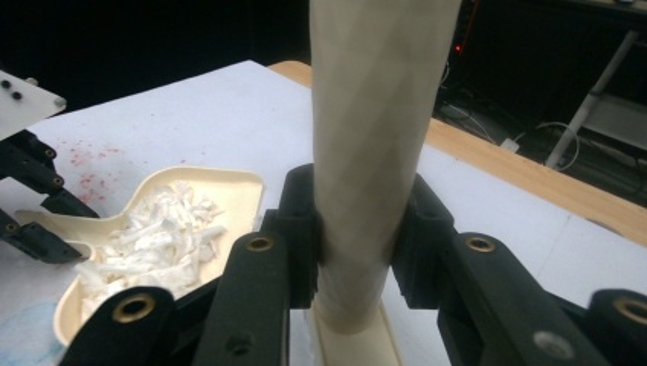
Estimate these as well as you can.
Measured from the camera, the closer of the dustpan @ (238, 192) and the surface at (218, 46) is the dustpan @ (238, 192).
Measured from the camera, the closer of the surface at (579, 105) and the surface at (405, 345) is the surface at (405, 345).
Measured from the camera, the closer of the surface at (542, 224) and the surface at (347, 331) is the surface at (347, 331).
